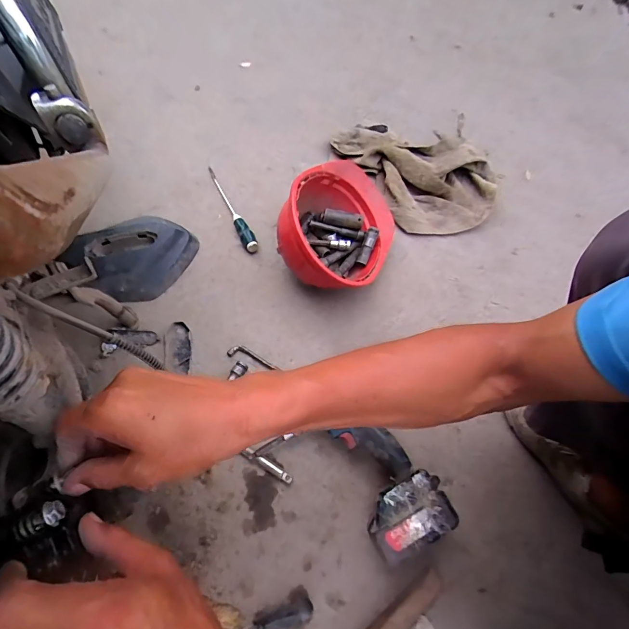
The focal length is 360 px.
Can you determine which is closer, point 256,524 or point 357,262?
point 256,524

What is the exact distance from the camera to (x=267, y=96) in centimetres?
101.8

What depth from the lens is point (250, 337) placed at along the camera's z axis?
676 millimetres

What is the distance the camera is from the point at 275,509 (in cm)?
54.4

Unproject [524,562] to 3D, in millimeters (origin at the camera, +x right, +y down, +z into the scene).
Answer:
(303, 357, 523)

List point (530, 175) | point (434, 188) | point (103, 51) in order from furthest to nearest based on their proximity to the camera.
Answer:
point (103, 51) → point (530, 175) → point (434, 188)

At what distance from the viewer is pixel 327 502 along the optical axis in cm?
55.2

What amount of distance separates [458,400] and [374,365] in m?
0.084

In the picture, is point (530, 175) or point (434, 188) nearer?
point (434, 188)

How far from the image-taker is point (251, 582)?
1.637 feet

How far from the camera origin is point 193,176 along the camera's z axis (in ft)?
2.897

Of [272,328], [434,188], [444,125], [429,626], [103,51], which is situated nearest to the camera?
[429,626]

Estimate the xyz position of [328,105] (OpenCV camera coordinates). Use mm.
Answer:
(41, -600, 1042)

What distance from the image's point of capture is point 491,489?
1.869 ft

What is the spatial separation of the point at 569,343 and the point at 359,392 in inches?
6.42

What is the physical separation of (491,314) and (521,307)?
0.200ft

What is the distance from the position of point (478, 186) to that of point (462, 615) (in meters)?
0.849

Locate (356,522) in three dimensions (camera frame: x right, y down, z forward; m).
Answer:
(0.063, 0.311, 0.543)

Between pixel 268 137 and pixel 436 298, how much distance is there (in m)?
0.599

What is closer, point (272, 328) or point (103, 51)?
point (272, 328)

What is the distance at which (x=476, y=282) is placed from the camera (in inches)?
30.09

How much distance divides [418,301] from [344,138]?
1.570 ft

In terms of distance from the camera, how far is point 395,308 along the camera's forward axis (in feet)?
2.381
